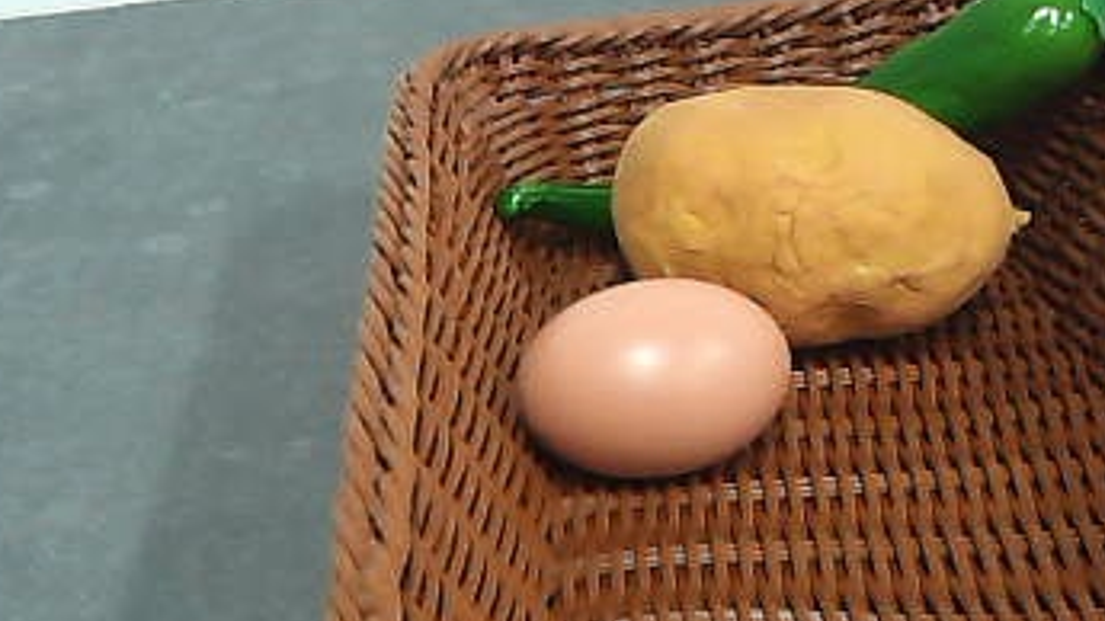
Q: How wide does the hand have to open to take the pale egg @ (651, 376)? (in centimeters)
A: 6.0
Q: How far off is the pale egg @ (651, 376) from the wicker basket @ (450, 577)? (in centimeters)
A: 7.7
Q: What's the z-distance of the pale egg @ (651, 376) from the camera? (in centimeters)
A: 30.6
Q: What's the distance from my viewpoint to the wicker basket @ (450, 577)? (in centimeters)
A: 25.4
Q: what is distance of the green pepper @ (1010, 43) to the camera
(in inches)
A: 14.4
